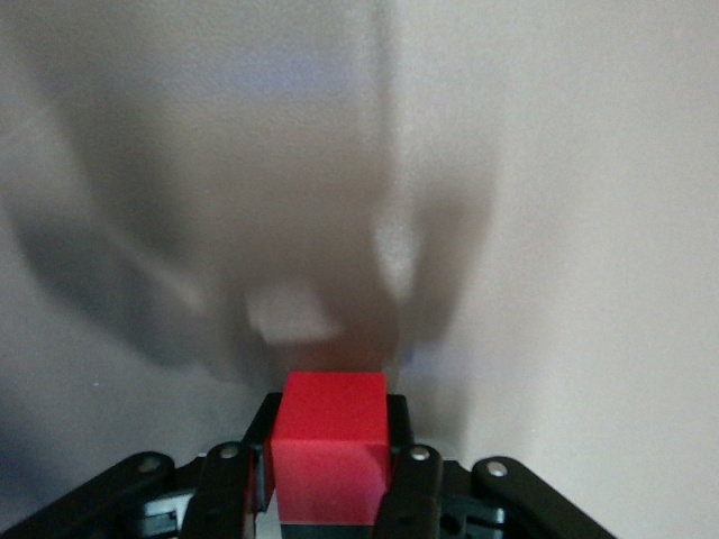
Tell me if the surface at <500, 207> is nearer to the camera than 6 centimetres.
no
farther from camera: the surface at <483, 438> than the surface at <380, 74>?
yes
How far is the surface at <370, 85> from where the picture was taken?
approx. 11.8 centimetres
